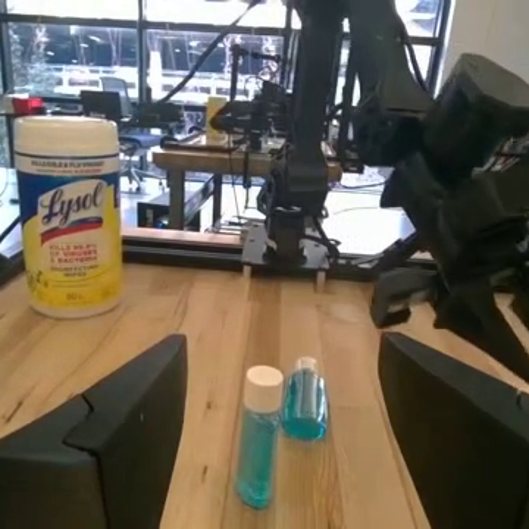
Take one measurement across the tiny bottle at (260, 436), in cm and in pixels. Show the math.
Physical span: about 2.3 cm
Opposite edges: (240, 435), (277, 438)
Apparent span = sqrt((277 - 240)^2 + (438 - 435)^2) = 37 px
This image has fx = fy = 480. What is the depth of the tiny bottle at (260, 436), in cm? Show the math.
Depth = focal length * physical span / apparent span = 480 * 2.3 / 37 = 29.8 cm
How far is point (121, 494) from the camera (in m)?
0.064
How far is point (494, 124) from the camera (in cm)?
33.9
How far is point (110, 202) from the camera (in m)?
0.503
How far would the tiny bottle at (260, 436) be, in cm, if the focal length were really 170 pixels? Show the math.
Depth = focal length * physical span / apparent span = 170 * 2.3 / 37 = 10.6 cm
